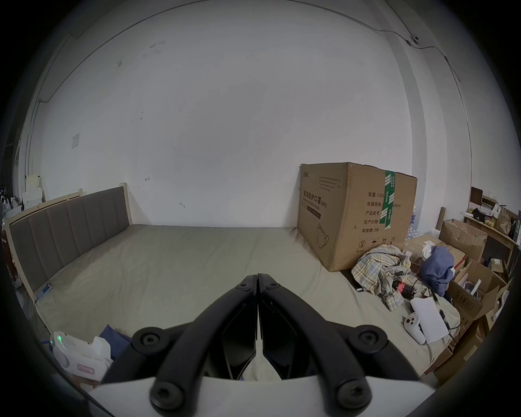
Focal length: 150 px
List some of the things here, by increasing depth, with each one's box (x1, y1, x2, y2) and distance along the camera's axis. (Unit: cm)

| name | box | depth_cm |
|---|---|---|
| plaid shirt | [351, 245, 411, 311] | 48.6 |
| large cardboard box | [298, 162, 417, 271] | 57.0 |

